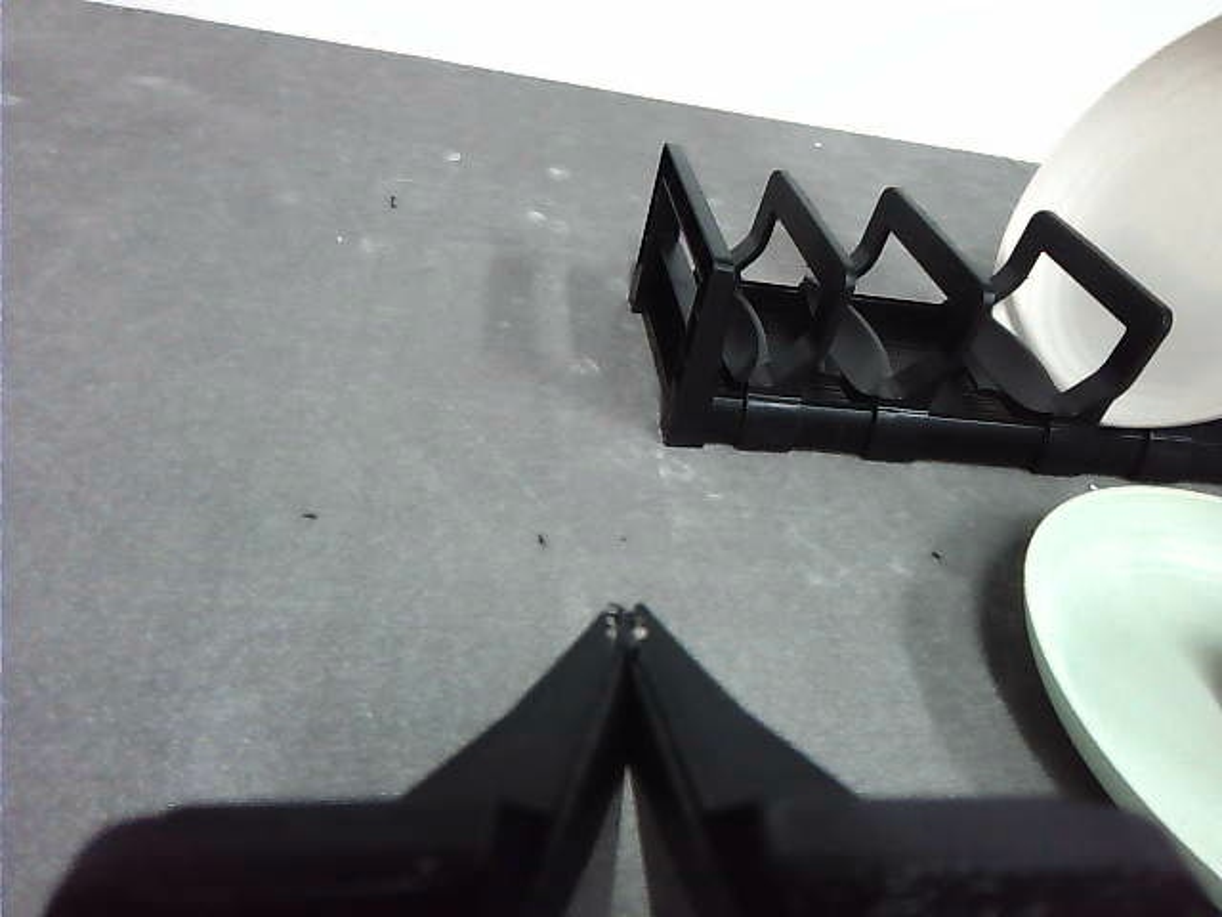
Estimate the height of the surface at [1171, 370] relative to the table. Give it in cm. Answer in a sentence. Its height is 4.9 centimetres.
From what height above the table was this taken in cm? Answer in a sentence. The camera is at 20.0 centimetres.
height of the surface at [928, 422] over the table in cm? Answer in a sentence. It's 1.8 centimetres up.
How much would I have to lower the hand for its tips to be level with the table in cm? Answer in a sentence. I'd estimate 9.8 centimetres.
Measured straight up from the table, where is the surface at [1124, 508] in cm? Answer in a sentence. Its height is 2.4 centimetres.
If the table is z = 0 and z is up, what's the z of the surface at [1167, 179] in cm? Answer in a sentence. It's 10.1 centimetres up.
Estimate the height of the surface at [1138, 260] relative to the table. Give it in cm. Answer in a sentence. Its height is 7.0 centimetres.
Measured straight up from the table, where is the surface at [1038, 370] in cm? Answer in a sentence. Its height is 2.7 centimetres.
